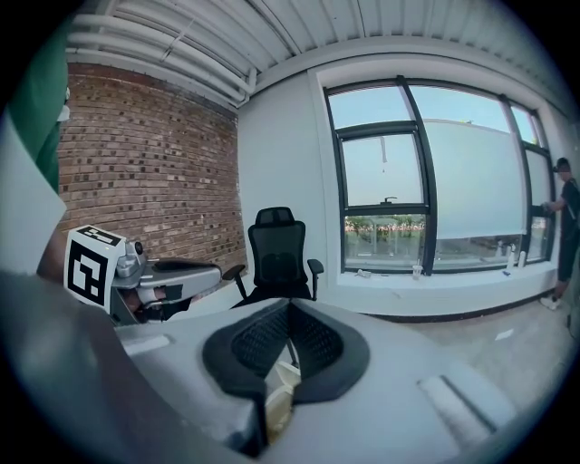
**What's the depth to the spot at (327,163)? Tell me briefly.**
3.6 feet, roughly.

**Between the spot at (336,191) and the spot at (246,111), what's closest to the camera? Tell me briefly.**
The spot at (336,191) is closest.

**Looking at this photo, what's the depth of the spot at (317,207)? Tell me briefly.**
It's 4.0 feet away.

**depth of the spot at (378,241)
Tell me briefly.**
Close to 4.3 feet.

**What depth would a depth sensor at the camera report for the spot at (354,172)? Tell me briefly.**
Close to 4.2 feet.

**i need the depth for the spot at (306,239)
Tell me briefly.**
Roughly 4.3 feet.

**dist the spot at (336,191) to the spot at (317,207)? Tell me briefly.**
Roughly 0.7 feet in a straight line.

